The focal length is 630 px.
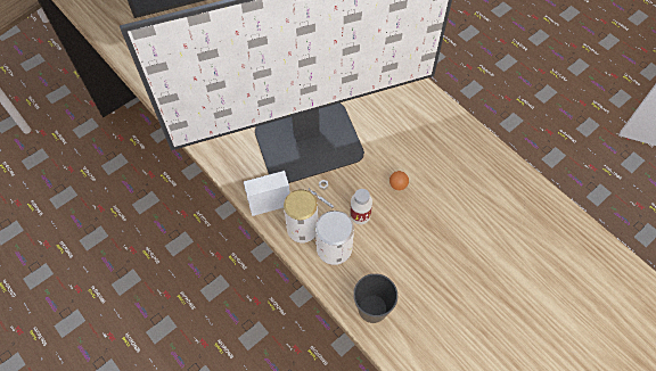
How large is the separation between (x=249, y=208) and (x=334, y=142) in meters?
0.24

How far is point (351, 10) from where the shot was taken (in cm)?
108.6

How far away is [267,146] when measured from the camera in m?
1.41

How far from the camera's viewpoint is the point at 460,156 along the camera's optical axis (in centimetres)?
141.2

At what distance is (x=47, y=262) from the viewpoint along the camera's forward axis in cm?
206.8

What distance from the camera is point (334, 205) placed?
1355 millimetres

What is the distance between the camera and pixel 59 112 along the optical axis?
234.5cm

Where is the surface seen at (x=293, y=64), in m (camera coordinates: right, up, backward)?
(-0.064, 0.225, -1.160)

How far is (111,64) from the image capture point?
1.54m

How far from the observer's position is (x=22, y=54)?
2.48 metres

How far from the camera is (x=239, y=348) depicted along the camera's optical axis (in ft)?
6.35

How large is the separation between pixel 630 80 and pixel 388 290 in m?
1.72

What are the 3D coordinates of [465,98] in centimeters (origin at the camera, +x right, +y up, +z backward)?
(52.5, 33.3, -237.5)

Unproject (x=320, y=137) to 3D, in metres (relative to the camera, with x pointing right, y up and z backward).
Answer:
(-0.017, 0.110, -1.425)
